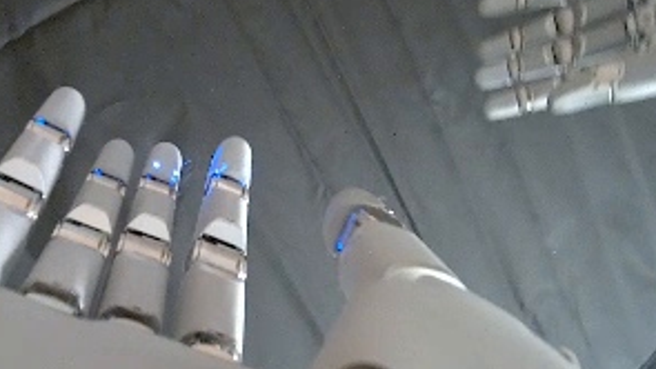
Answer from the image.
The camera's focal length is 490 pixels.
1. Determine whether the curtain at (363, 76) or the spot at pixel (605, 154) is closer to the camera.
Pretty sure it's the curtain at (363, 76).
2. Which is the far one, the spot at pixel (388, 1) or the spot at pixel (632, 298)?
It would be the spot at pixel (632, 298).
3. Give me the range from the camera to the spot at pixel (7, 65).
It's 0.380 m away.
4. Less than 2 m between the lens and the spot at pixel (579, 236)? (Y/N)
Y
5. the camera and the spot at pixel (623, 163) more than 2 m apart? (Y/N)
N
6. What's the camera's distance to the spot at pixel (176, 72)?
Approximately 0.475 m.
